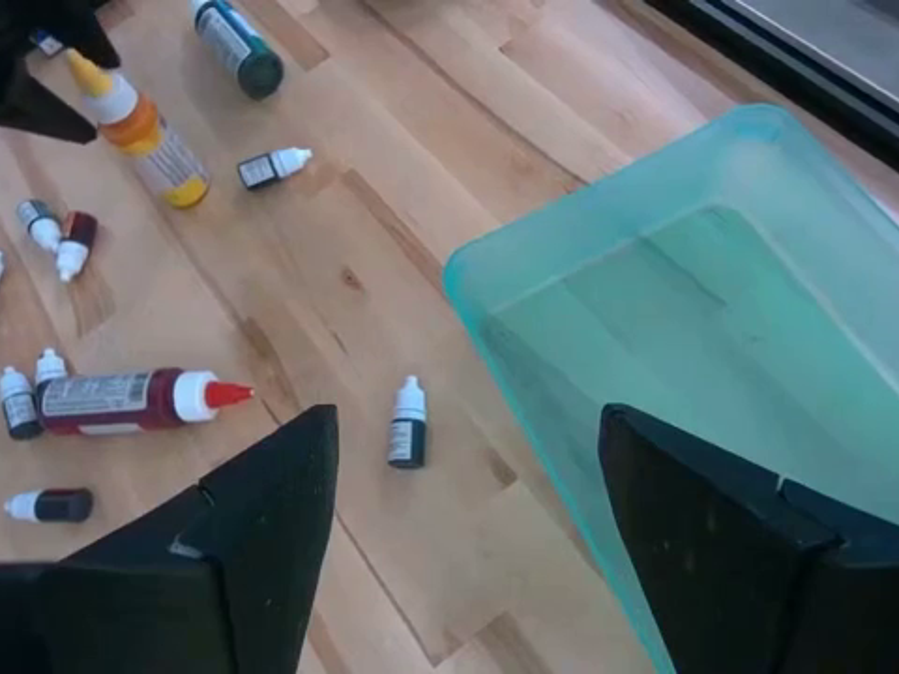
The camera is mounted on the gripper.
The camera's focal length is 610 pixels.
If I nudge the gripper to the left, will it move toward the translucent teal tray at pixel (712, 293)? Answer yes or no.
No.
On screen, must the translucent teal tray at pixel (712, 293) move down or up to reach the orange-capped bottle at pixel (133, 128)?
Up.
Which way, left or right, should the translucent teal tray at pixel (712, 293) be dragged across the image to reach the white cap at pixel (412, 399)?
Left.
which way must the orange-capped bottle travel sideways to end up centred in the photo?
Right.
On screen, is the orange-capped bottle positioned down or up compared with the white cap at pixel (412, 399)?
Up.
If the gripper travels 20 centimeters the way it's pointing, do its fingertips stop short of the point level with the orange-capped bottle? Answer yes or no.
Yes.
